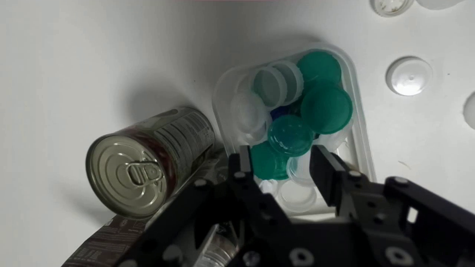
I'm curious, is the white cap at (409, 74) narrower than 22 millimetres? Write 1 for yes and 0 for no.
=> 0
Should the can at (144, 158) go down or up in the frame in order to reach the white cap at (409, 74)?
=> Up
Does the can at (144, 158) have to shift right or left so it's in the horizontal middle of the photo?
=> Right
